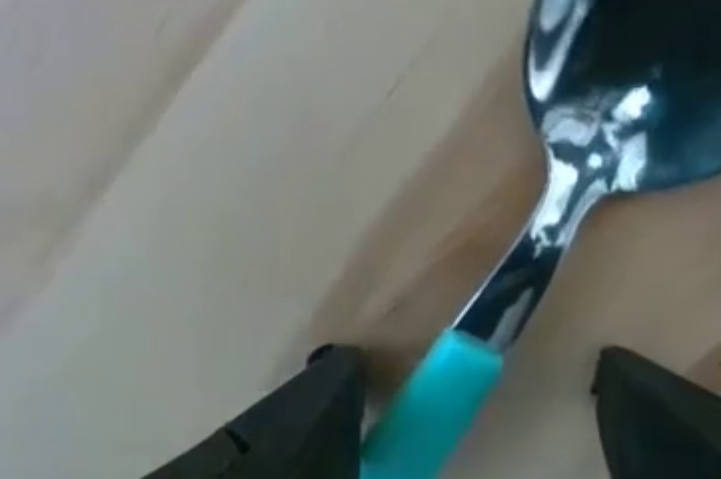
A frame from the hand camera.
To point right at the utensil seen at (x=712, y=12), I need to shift 2.2 cm to the right and 5.7 cm up.
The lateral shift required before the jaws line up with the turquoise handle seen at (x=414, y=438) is 1.4 cm to the left.
